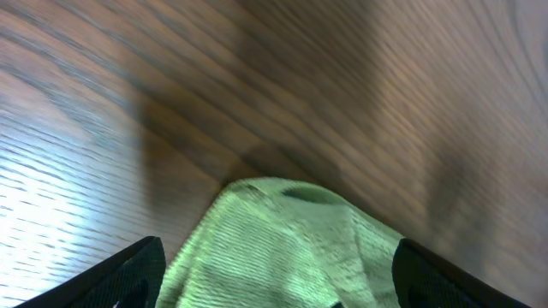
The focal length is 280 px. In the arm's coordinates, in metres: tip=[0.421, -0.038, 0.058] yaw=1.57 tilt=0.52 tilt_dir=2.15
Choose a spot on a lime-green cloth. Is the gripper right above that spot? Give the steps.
Lime-green cloth: pixel (286, 248)
Spot straight below the gripper: (224, 198)
Gap right in the picture ≈ 0.037 m
Gap up in the picture ≈ -0.037 m
Picture right, in the arm's axes = (cos(yaw), sin(yaw)) = (cos(1.57), sin(1.57)) = (0.001, 1.000)
Picture up, in the arm's axes = (-sin(yaw), cos(yaw)) = (-1.000, 0.001)
Move = gap right × picture right + gap up × picture up = 0.037 × (0.001, 1.000) + (-0.037) × (-1.000, 0.001) = (0.037, 0.037) m
Target = tip + move = (0.421, -0.038) + (0.037, 0.037) = (0.458, -0.001) m
Length of the move = √(0.037² + 0.037²) = 0.052 m
Lined up (within 0.02 m)? 0.052 ≥ 0.02, so no
